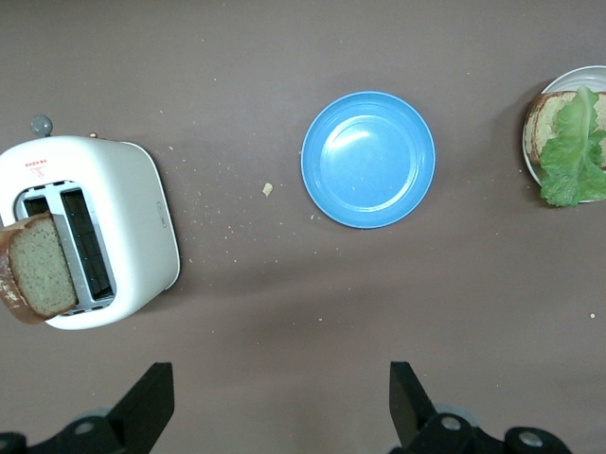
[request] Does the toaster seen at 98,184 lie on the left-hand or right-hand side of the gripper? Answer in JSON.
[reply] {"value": "left"}
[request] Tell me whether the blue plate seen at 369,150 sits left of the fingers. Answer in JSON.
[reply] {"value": false}
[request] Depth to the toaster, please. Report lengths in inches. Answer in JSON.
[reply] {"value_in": 16}
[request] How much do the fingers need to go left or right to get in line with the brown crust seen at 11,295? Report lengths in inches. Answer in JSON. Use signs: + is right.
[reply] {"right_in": -11}
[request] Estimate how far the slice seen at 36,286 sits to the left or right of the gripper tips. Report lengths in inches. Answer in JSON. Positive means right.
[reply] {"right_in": -10}
